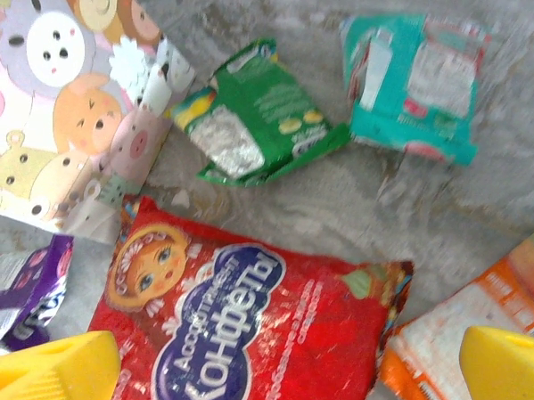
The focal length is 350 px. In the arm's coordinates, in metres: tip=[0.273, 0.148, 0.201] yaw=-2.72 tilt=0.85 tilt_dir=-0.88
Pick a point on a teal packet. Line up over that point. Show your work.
Teal packet: pixel (411, 66)
Where the gripper would land: (356, 345)
Offset right in the image ≈ 0.061 m
Offset up in the image ≈ 0.192 m
Image right, in the arm's axes = (cos(yaw), sin(yaw)) = (cos(-2.72), sin(-2.72)) = (-0.912, -0.409)
Image up, in the arm's axes = (-sin(yaw), cos(yaw)) = (0.409, -0.912)
Move = offset right * image right + offset up * image up = 0.061 * (-0.912, -0.409) + 0.192 * (0.409, -0.912) = (0.023, -0.200) m
Target = tip + move = (0.273, 0.148) + (0.023, -0.200) = (0.296, -0.052) m
Distance to move = sqrt(0.023^2 + (-0.200)^2) = 0.201 m
Lined up to begin with (within 0.02 m)? 0.201 >= 0.02, so no
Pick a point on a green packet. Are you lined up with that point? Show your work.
Green packet: pixel (254, 122)
Where the gripper would land: (356, 345)
Offset right in the image ≈ -0.065 m
Offset up in the image ≈ 0.173 m
Image right, in the arm's axes = (cos(yaw), sin(yaw)) = (cos(-2.72), sin(-2.72)) = (-0.912, -0.409)
Image up, in the arm's axes = (-sin(yaw), cos(yaw)) = (0.409, -0.912)
Move = offset right * image right + offset up * image up = -0.065 * (-0.912, -0.409) + 0.173 * (0.409, -0.912) = (0.130, -0.131) m
Target = tip + move = (0.273, 0.148) + (0.130, -0.131) = (0.403, 0.017) m
Distance to move = sqrt(0.130^2 + (-0.131)^2) = 0.185 m
Lined up (within 0.02 m)? 0.185 >= 0.02, so no
